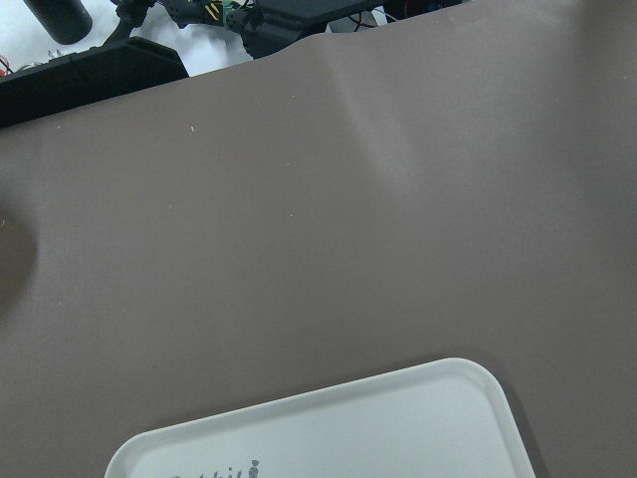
Between the point at (386, 26) and the point at (318, 283), which is further from where the shot was taken? -> The point at (386, 26)
Between the point at (11, 252) and the point at (325, 428), which is further from where the shot was taken? -> The point at (11, 252)
Between the point at (550, 410) and the point at (24, 280), which is further from where the shot was taken? -> The point at (24, 280)
What's the distance to the point at (138, 194) from the camera position? No need to be exact. Spell it out. -> Four hundred sixty-eight millimetres
What's the 3D distance the point at (11, 252) to the point at (550, 410)? No need to be exact. Spell it out. -> Five hundred three millimetres
